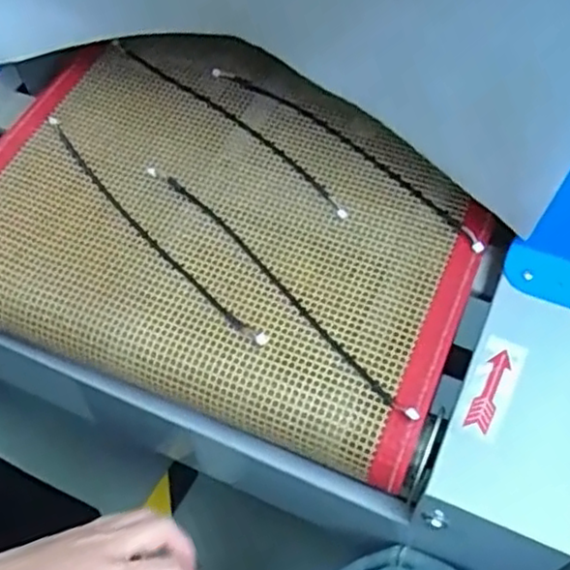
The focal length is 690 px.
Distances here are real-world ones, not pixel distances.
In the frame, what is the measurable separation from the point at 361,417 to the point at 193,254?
0.173 metres

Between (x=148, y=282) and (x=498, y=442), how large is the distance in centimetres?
26.0

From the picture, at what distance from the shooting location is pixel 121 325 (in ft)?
1.576

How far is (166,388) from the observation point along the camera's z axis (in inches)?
18.38

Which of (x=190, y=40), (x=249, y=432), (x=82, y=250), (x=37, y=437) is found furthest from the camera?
(x=37, y=437)

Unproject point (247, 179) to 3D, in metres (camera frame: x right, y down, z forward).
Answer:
(-0.030, -0.083, 0.539)

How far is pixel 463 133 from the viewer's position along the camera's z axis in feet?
1.557

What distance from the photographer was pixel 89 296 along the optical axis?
1.630ft

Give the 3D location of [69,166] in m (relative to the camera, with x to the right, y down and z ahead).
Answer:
(-0.172, -0.094, 0.548)

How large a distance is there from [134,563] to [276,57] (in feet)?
1.299

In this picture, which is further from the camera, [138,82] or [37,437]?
[37,437]

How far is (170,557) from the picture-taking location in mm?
382

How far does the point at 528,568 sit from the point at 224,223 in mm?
310

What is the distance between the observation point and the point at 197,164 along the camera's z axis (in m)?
0.548

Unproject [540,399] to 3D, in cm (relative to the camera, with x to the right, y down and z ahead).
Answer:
(15.7, 7.0, 42.0)

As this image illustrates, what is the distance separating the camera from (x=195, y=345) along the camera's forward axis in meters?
0.461

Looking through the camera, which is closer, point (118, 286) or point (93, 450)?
point (118, 286)

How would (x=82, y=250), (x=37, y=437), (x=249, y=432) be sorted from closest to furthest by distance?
(x=249, y=432), (x=82, y=250), (x=37, y=437)

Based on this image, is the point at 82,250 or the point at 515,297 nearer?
the point at 515,297

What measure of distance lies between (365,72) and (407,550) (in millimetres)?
347

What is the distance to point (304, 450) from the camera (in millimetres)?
441

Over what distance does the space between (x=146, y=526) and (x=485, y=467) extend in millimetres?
197

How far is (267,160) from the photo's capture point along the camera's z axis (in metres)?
0.552
